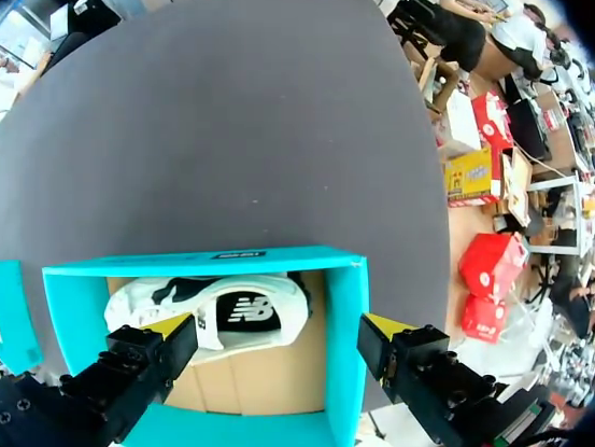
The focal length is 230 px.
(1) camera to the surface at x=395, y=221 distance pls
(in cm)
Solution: about 32.8 cm
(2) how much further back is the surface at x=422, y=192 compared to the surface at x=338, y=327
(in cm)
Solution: about 9.1 cm
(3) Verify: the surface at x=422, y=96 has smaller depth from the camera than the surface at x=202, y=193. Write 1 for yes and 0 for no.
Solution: 0
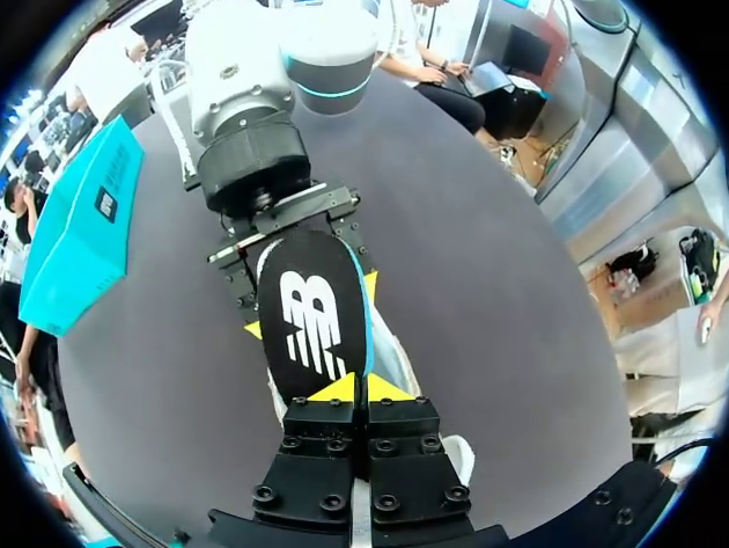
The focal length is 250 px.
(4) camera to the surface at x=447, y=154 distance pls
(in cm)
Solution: about 34.9 cm
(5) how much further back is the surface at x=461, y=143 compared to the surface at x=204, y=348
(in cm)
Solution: about 14.9 cm
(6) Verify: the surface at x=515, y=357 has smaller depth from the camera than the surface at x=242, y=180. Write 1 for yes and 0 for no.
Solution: 0
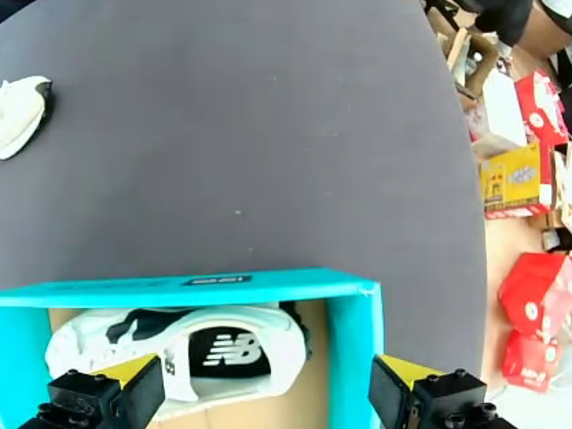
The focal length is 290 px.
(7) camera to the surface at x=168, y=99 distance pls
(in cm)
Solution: about 32.1 cm
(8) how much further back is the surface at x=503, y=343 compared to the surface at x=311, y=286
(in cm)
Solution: about 89.6 cm
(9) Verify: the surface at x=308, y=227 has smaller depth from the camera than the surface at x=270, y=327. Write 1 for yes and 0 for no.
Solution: 0
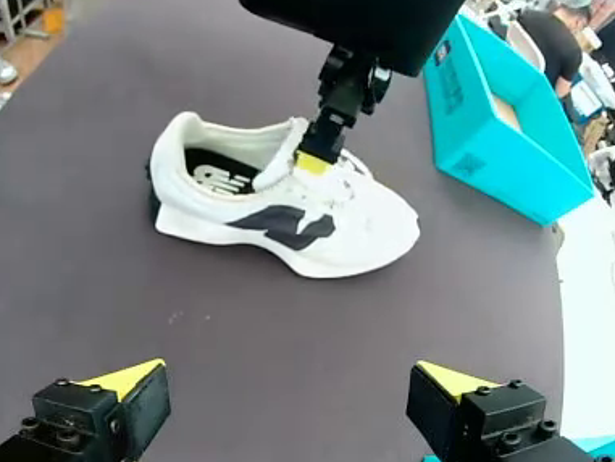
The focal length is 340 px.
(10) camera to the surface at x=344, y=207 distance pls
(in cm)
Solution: about 31.6 cm
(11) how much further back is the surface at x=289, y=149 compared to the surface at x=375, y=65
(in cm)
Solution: about 9.8 cm
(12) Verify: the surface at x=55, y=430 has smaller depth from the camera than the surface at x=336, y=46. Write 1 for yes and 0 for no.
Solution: 1
